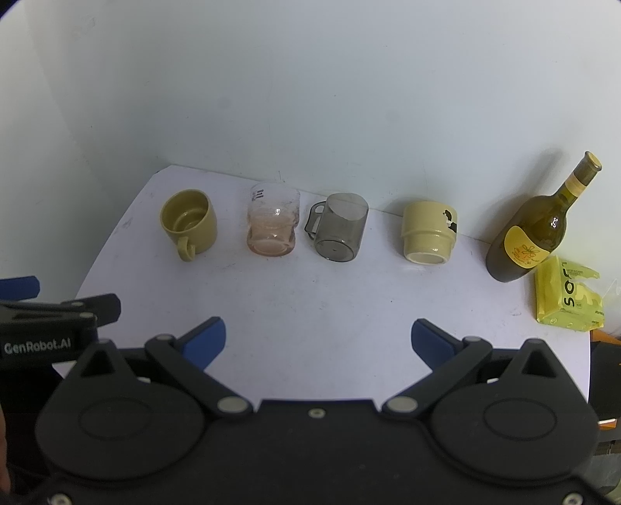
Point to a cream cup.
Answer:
(428, 230)

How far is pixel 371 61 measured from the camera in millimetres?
286

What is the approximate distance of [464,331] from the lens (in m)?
0.405

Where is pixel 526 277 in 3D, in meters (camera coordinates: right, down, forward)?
(0.413, 0.029, 0.461)

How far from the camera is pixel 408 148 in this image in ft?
1.263

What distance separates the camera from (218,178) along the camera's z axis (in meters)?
0.540

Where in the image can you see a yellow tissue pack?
(568,297)

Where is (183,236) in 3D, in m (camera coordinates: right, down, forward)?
(-0.200, -0.039, 0.398)

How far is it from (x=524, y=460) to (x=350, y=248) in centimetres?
39.9

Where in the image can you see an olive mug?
[189, 222]

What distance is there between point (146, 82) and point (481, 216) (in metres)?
0.632

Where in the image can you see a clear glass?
(273, 219)

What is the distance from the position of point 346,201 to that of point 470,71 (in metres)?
0.288

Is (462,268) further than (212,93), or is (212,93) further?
(462,268)

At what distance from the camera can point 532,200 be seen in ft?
1.130

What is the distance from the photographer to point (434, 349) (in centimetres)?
10.6

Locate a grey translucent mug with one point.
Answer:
[339,225]

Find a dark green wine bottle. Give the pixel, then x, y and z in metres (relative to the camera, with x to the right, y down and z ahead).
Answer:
(539, 229), at (0.328, -0.048, 0.331)

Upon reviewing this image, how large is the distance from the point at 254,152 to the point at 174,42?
0.786ft

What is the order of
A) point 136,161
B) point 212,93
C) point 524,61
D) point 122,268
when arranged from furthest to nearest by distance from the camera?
point 136,161, point 122,268, point 212,93, point 524,61

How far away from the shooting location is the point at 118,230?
47.8 cm

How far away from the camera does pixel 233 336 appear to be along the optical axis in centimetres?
39.2

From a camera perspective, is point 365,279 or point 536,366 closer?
point 536,366
